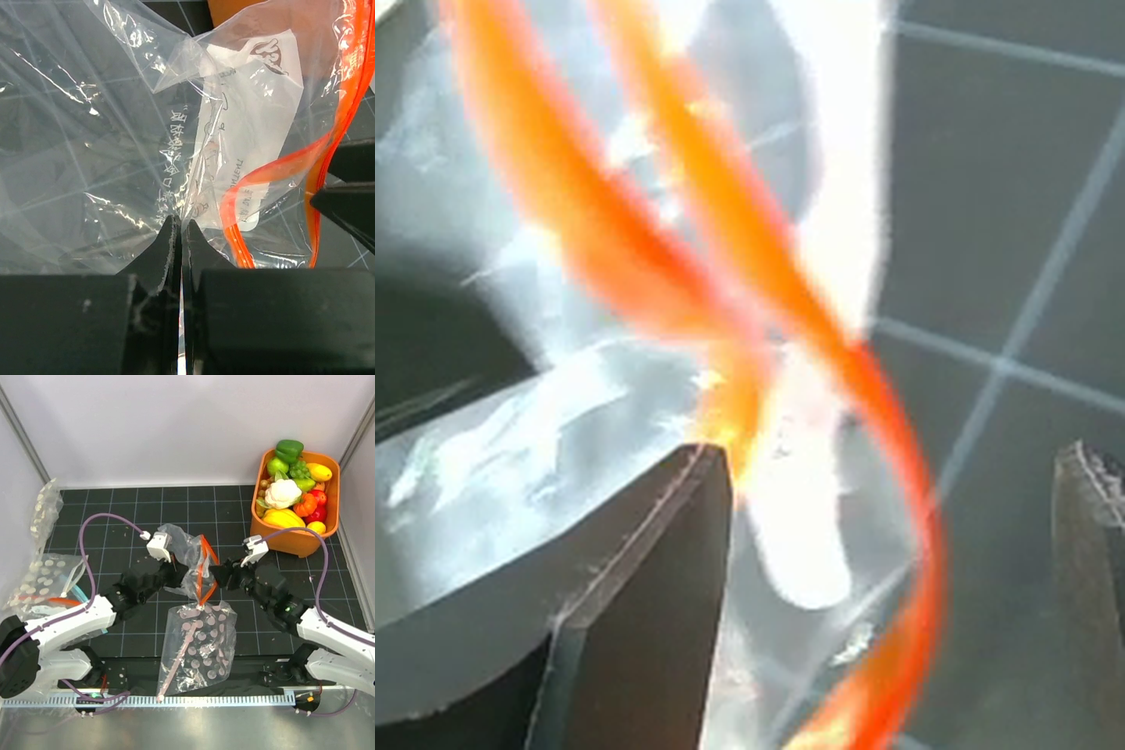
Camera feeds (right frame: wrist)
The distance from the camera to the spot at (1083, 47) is 38.2 centimetres.
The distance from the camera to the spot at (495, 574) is 10.3 centimetres.
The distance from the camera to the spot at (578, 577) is 10.1 centimetres.
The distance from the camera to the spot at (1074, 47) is 38.4 centimetres.
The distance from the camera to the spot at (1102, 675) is 11.8 centimetres.
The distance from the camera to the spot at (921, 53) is 41.4 centimetres.
